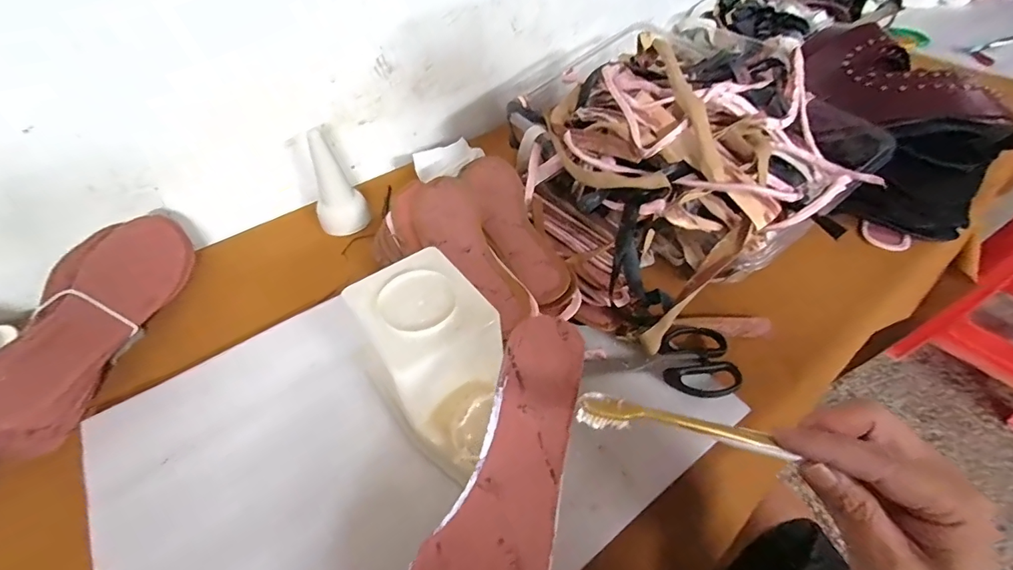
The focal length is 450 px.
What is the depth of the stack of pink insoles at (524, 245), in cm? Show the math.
Endpoints: (475, 159), (560, 312)
Actual size ≈ 20.2 cm
Size in pixels = √((560 − 475)² + (312 − 159)²) = 175 px
Depth = focal length × actual size ÷ size in pixels = 450 × 20.2 ÷ 175 = 51.9 cm
